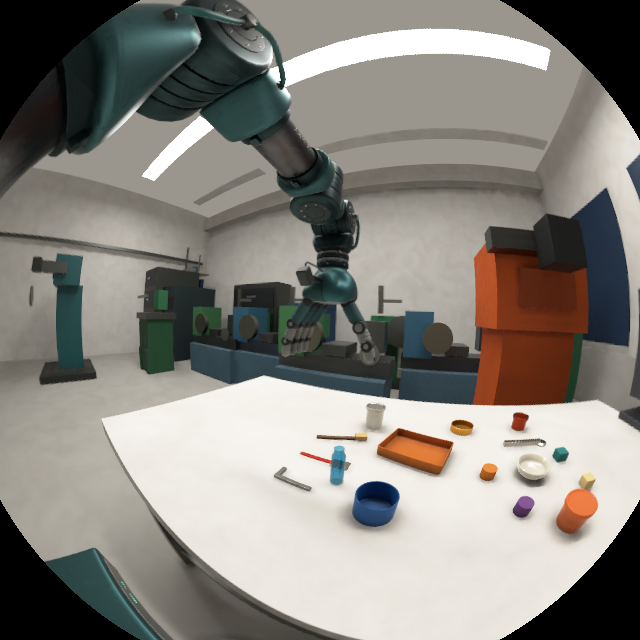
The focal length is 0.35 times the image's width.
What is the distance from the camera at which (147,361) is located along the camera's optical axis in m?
3.069

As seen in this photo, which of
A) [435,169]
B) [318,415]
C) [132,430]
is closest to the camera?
[132,430]

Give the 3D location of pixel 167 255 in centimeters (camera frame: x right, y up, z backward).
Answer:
(-459.7, 194.4, -537.7)

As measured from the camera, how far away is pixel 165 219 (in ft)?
16.690

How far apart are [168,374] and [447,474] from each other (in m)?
4.290

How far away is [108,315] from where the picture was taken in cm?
383.7

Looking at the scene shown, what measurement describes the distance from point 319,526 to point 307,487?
103mm

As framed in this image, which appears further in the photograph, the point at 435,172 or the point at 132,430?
the point at 435,172

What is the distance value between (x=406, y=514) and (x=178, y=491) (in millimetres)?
441

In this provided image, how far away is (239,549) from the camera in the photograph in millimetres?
189

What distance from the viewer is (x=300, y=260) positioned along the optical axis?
5070 mm

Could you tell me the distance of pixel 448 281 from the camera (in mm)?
3658

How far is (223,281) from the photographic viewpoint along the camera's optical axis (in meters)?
6.300

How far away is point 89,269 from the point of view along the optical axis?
321.5 centimetres

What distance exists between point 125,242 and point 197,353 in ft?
13.180

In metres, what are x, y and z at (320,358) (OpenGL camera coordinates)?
(0.005, -0.414, -2.355)

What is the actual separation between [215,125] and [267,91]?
66mm

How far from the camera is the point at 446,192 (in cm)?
355.1

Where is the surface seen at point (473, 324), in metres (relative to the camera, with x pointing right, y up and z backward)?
(2.867, -0.084, -3.447)

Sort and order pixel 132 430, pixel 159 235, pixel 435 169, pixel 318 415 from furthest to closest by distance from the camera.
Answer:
pixel 159 235 > pixel 435 169 > pixel 318 415 > pixel 132 430

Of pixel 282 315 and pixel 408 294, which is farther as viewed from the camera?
pixel 408 294

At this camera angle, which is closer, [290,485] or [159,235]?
[290,485]

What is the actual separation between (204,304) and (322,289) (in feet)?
17.953
